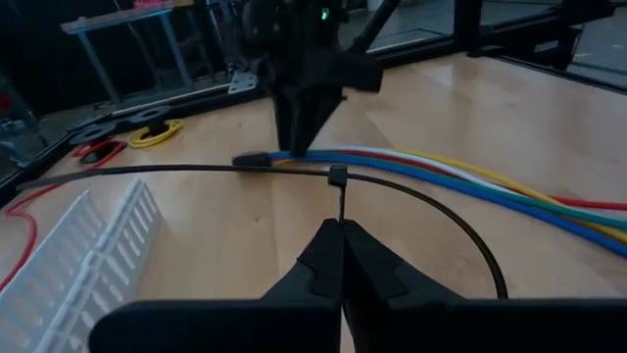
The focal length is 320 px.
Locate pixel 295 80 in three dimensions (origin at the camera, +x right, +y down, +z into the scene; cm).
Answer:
(-1.9, -9.1, 29.3)

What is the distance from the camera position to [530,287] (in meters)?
0.165

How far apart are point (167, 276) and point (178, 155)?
0.227 m

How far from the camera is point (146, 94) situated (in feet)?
10.368

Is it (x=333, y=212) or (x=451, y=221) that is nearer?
(x=451, y=221)

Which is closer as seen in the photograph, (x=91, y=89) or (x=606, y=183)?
(x=606, y=183)

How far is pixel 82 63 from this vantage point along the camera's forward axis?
337.0cm

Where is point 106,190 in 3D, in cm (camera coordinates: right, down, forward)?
(-24.8, 1.4, 37.3)

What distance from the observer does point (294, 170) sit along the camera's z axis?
321 millimetres

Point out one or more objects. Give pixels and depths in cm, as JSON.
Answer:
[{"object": "looped ziptie", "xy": [411, 196], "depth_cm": 25.2}]

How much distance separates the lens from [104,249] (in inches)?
7.85

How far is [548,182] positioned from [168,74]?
3588 mm

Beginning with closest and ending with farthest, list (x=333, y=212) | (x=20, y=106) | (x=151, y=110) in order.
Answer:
1. (x=333, y=212)
2. (x=151, y=110)
3. (x=20, y=106)

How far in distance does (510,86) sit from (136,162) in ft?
1.636

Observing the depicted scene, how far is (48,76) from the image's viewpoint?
339.3 centimetres

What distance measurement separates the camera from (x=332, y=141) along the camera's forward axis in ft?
1.195

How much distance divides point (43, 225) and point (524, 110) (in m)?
0.525

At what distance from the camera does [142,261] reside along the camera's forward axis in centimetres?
23.9
